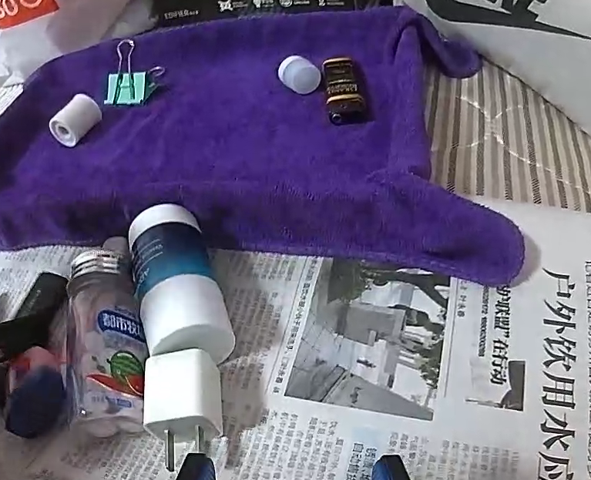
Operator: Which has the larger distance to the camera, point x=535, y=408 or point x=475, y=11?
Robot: Point x=475, y=11.
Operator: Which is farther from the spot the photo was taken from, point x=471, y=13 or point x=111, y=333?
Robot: Point x=471, y=13.
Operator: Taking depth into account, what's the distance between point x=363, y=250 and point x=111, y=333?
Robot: 4.6 inches.
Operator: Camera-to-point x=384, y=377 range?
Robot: 7.2 inches.
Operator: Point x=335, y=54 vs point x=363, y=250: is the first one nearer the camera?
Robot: No.
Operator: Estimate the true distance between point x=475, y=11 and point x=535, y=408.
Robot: 10.8 inches.
